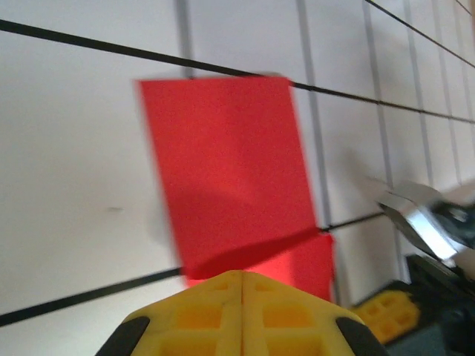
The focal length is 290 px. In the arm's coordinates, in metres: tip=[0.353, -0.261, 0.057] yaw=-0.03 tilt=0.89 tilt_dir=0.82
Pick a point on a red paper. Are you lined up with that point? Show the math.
Red paper: at (226, 144)
Going straight down, the gripper lands at: (171, 269)
Gap right in the picture ≈ 0.028 m
Gap up in the picture ≈ 0.063 m
Picture right, in the arm's axes = (cos(yaw), sin(yaw)) = (cos(-0.03), sin(-0.03)) = (1.000, -0.030)
Picture up, in the arm's axes = (-sin(yaw), cos(yaw)) = (0.030, 1.000)
Move = gap right × picture right + gap up × picture up = 0.028 × (1.000, -0.030) + 0.063 × (0.030, 1.000) = (0.030, 0.062) m
Target = tip + move = (0.353, -0.261) + (0.030, 0.062) = (0.383, -0.199) m
Distance to move = √(0.030² + 0.062²) = 0.069 m
Lined up (within 0.02 m)? 0.069 ≥ 0.02, so no
